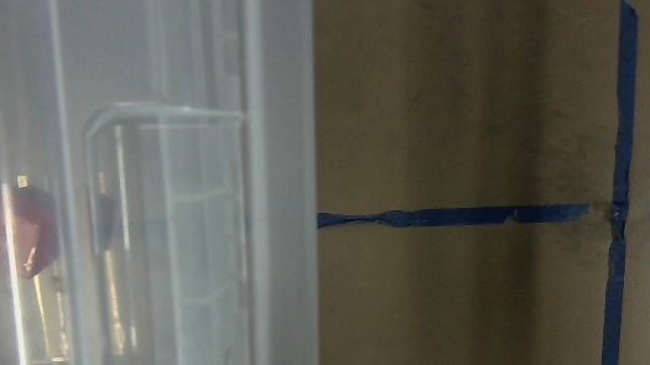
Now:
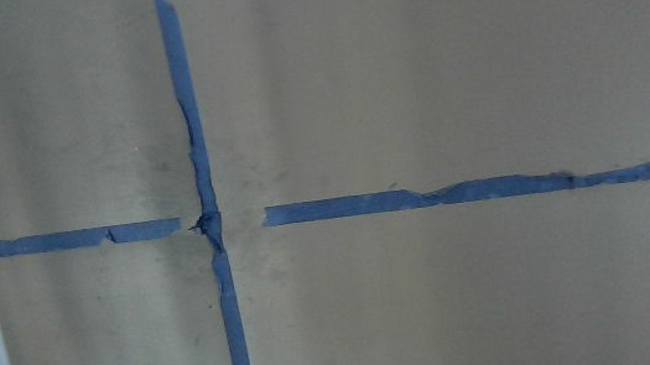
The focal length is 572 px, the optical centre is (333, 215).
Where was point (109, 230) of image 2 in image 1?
[517, 210]
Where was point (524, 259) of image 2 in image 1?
out of view
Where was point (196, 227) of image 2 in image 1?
[603, 214]
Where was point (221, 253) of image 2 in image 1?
[620, 240]
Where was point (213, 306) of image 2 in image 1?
[600, 288]
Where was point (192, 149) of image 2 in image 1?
[619, 141]
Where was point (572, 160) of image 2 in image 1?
out of view
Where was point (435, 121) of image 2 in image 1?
out of view
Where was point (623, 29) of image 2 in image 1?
out of view
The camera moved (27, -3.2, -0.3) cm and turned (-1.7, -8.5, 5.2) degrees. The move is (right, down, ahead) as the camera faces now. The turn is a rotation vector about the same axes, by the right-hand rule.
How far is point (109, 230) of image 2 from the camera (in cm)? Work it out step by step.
Match in image 1: (517, 210)
Lens distortion: small
With the camera's turn undone = (517, 210) rotated by (1.7, 8.5, -5.2) degrees = (614, 170)
Disparity in x = 614 - 109 = 505 px
Pixels from centre = 614 - 333 = 281 px
Depth = (focal length * move right - pixels from centre * move ahead) / disparity = (572 * 27 - 281 * (-0.3)) / 505 = (15444 - (-84.3)) / 505 = 15528.3 / 505 = 30.7 cm
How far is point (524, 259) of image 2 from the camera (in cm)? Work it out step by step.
Match in image 1: out of view, so can't triangulate
Estimated depth: about 28.0 cm
